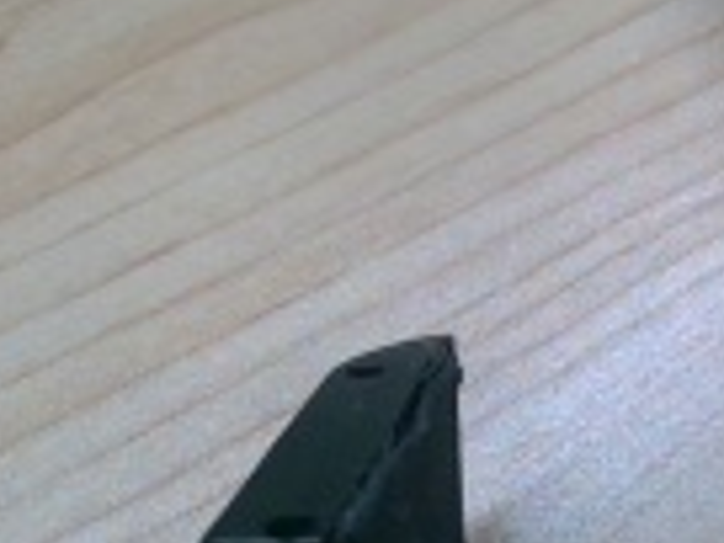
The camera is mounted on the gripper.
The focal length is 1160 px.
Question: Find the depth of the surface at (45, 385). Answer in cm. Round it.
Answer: 13

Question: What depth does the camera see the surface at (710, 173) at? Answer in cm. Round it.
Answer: 13

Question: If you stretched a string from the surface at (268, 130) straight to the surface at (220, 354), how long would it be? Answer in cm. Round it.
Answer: 3

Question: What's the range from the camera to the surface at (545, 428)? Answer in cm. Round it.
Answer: 11

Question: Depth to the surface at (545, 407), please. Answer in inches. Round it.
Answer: 5

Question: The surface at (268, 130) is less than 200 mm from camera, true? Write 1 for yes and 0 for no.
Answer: 1

